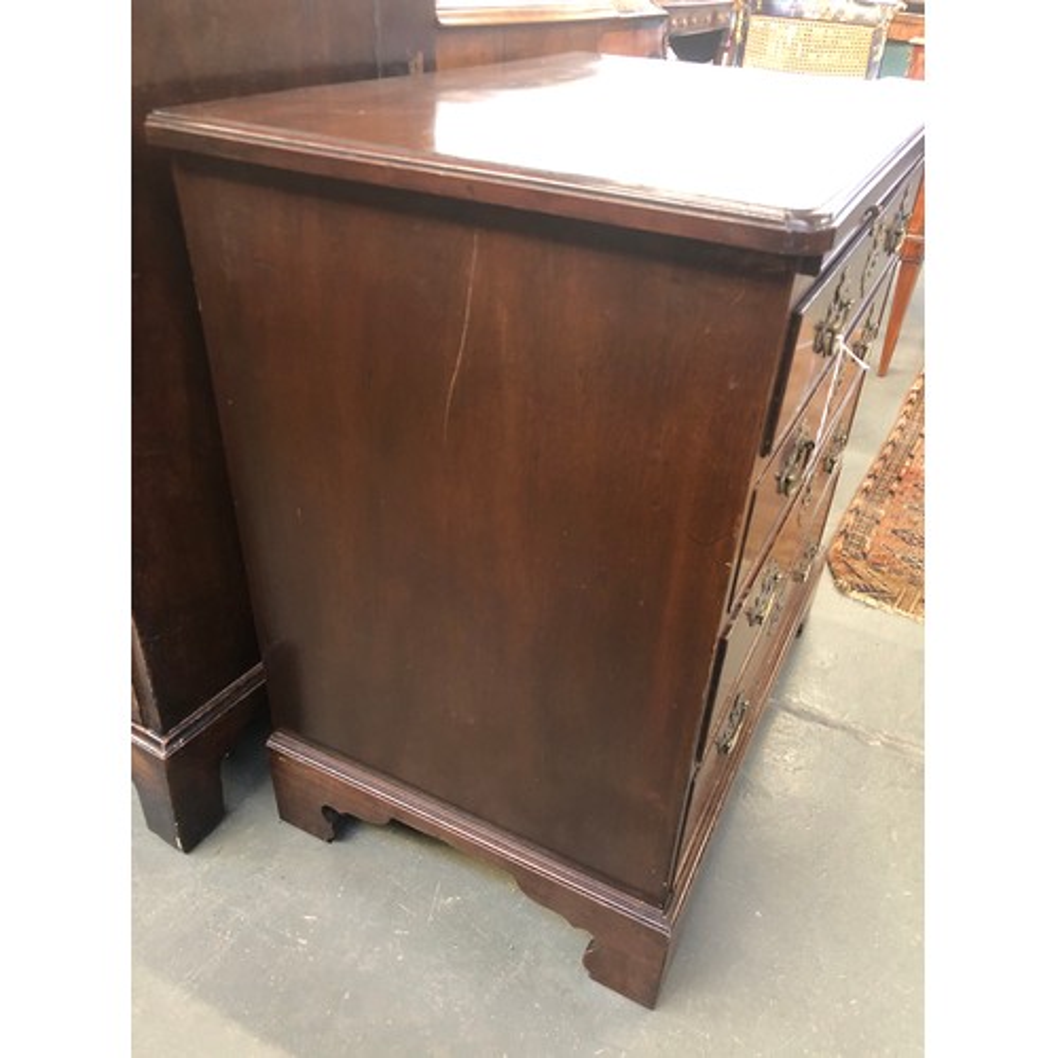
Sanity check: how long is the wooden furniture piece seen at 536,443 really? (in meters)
roughly 0.79 m
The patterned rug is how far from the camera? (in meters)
roughly 2.30 m
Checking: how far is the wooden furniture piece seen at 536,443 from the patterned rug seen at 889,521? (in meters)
roughly 1.28 m
